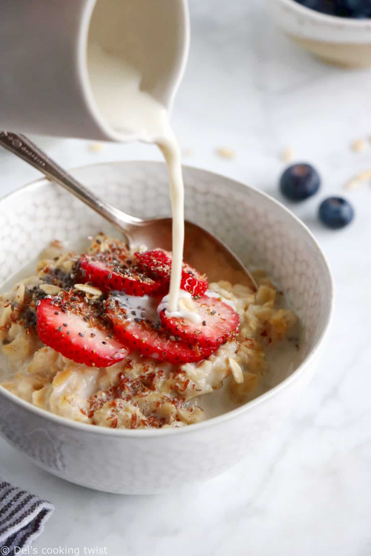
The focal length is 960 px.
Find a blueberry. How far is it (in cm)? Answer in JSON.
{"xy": [300, 182], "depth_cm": 41.3}
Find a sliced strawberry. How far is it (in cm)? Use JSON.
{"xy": [153, 338], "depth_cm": 30.9}
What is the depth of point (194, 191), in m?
0.365
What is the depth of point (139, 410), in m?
0.298
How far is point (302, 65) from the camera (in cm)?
50.2
